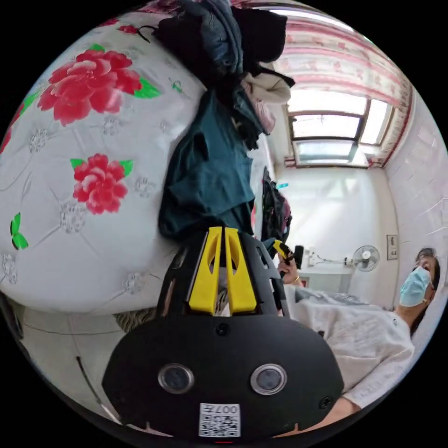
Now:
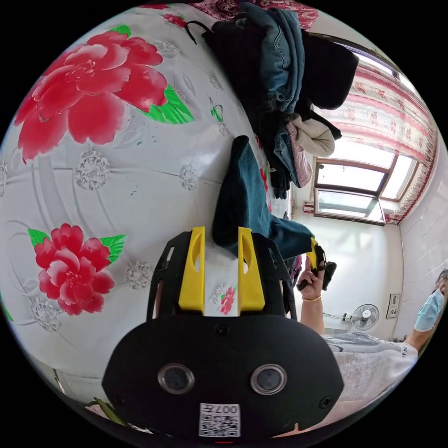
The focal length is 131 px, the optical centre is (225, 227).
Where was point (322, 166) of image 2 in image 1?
[295, 119]
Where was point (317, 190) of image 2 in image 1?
[295, 143]
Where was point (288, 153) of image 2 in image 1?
[247, 106]
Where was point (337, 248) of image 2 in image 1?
[325, 196]
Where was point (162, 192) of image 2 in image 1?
[151, 135]
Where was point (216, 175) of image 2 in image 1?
[185, 126]
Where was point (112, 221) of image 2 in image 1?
[124, 150]
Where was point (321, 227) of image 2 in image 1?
[305, 178]
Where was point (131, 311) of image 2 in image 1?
[138, 213]
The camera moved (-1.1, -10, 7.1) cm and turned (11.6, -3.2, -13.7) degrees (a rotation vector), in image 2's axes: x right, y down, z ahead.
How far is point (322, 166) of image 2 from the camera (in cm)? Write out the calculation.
Match in image 1: (295, 119)
Lens distortion: too large to triangulate
Depth by eye ≈ 164.3 cm
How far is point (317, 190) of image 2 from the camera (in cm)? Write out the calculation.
Match in image 1: (295, 143)
Lens distortion: too large to triangulate
Depth by eye ≈ 194.6 cm
